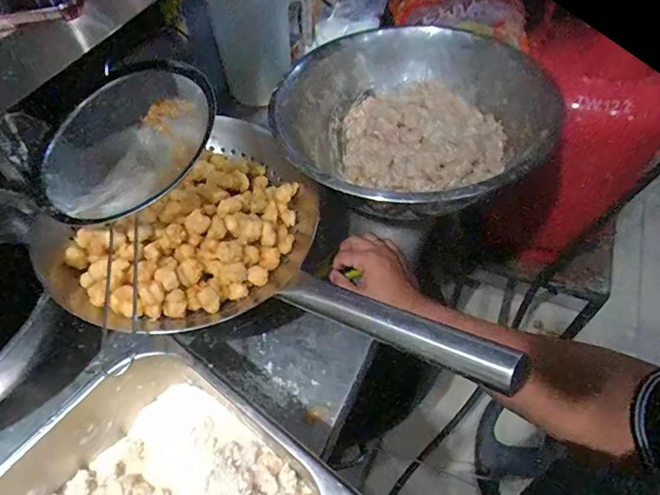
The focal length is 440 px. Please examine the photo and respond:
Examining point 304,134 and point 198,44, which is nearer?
point 304,134

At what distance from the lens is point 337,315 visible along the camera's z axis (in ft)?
1.273

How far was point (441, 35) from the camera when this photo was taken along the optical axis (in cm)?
64.3

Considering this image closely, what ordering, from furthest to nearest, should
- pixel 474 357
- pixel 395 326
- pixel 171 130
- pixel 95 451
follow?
1. pixel 171 130
2. pixel 95 451
3. pixel 395 326
4. pixel 474 357

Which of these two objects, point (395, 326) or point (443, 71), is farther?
point (443, 71)

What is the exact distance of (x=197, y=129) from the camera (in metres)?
0.506

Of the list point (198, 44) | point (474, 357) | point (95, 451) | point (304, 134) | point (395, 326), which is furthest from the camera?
point (198, 44)

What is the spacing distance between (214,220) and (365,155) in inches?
9.76

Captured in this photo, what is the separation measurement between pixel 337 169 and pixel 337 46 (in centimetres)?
17.8

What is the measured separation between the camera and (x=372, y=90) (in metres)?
0.672

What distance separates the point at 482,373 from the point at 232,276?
264 millimetres

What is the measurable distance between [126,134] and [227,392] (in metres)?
0.343

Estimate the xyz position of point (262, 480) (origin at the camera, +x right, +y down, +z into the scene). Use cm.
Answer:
(-5.8, 19.9, 38.0)

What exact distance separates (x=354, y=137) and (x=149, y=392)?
44.1 cm

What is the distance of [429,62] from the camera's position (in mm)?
654

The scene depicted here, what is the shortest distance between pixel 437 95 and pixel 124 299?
0.493m

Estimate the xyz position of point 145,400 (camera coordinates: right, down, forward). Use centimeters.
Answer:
(-18.9, 15.7, 45.5)

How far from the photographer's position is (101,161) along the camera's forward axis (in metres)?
0.537

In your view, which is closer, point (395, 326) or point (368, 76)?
point (395, 326)

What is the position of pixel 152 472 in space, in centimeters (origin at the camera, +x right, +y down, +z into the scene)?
(-17.4, 22.1, 43.5)

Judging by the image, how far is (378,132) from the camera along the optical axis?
61.4 cm

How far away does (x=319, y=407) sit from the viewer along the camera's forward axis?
1.530ft

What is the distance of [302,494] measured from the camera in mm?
377
